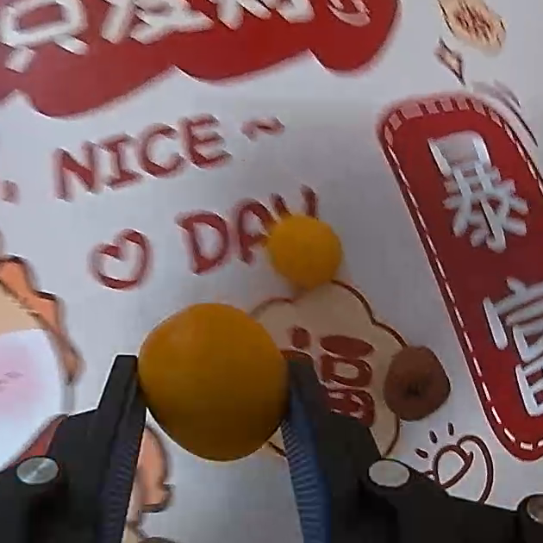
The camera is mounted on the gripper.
- The arm sets a ruler down so it separates the small yellow citrus at <302, 248> from the wrinkled brown fruit at <415, 384>. Which side of the ruler is the wrinkled brown fruit at <415, 384> on in the image, right or left?
- right
- Suppose a straight sweep across the picture passes the smooth yellow-orange citrus at <215, 382> and then the wrinkled brown fruit at <415, 384>. Does it end on the right or left side?
- right
- Starting at the camera, which would the arm touch after the longer straight move, the smooth yellow-orange citrus at <215, 382> or the wrinkled brown fruit at <415, 384>?
- the wrinkled brown fruit
- Suppose a radar at the camera lens pinged once. Would the echo off the wrinkled brown fruit at <415, 384> arrive before the echo off the smooth yellow-orange citrus at <215, 382>?
- no
- Viewed upside down, would the wrinkled brown fruit at <415, 384> look lower in the photo than the small yellow citrus at <302, 248>?
- no
- If I want to set a napkin beside the smooth yellow-orange citrus at <215, 382> on the side facing the small yellow citrus at <302, 248>, which side of the smooth yellow-orange citrus at <215, 382> is that in the image, left or right?
- right
